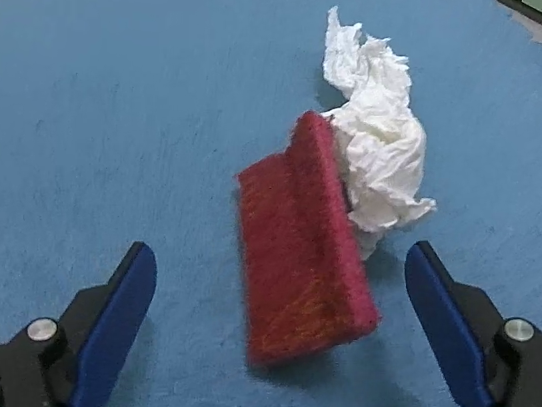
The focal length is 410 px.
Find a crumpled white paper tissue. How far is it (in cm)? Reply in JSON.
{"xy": [379, 135], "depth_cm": 14.9}
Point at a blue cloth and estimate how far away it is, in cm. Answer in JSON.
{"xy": [11, 143], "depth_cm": 18.2}
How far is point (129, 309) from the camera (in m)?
0.091
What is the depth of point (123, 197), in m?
0.168
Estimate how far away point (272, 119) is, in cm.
21.1
